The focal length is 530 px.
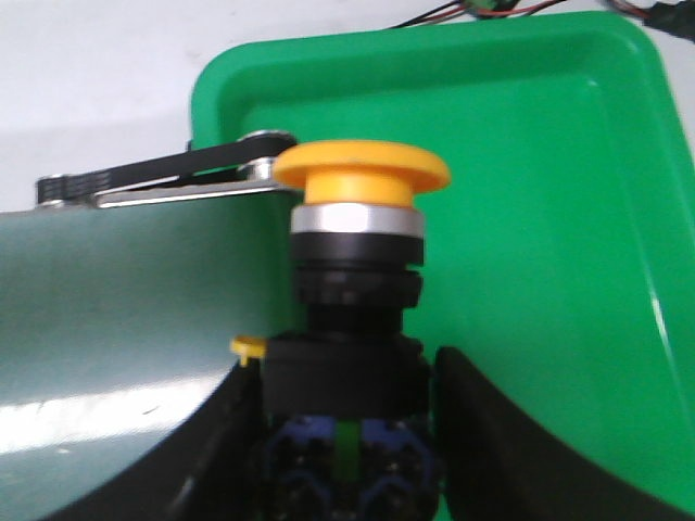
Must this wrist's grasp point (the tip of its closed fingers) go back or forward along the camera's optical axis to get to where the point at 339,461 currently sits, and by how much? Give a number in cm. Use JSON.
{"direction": "back", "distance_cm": 2.4}

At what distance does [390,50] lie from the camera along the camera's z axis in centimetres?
29.1

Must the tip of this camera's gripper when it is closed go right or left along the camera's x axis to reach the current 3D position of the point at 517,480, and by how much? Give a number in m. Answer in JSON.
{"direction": "right", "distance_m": 0.019}

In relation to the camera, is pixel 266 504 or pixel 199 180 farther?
pixel 199 180

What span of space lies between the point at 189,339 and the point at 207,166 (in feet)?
0.241

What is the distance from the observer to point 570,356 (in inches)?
11.33

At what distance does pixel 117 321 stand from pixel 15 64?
191 mm

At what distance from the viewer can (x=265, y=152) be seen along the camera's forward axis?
229mm

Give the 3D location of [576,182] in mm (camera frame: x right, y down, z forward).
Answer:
(135, -38, 313)

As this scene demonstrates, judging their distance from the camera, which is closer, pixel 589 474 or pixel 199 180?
pixel 589 474

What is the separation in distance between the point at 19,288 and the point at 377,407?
0.170 m

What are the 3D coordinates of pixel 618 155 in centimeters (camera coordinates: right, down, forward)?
(16.2, -5.4, 31.8)

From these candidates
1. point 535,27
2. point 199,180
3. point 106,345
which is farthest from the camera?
point 535,27

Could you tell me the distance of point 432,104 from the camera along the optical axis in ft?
1.036

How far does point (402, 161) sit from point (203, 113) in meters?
0.200

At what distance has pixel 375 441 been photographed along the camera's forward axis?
3.68 inches

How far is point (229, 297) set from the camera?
21.1cm

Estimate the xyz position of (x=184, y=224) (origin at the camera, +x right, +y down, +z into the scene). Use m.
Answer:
(-0.065, -0.010, 0.217)

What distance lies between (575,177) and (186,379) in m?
0.241

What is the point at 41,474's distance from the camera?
0.189m

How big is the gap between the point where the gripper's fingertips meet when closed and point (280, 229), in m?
0.115

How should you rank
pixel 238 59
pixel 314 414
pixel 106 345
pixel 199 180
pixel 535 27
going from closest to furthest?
pixel 314 414
pixel 106 345
pixel 199 180
pixel 238 59
pixel 535 27

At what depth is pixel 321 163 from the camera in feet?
0.318

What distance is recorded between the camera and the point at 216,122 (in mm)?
272

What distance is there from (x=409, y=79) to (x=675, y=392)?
0.224 m

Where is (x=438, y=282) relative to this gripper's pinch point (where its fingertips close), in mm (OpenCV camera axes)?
(48, -13, 173)

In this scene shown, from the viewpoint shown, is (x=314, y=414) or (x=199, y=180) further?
(x=199, y=180)
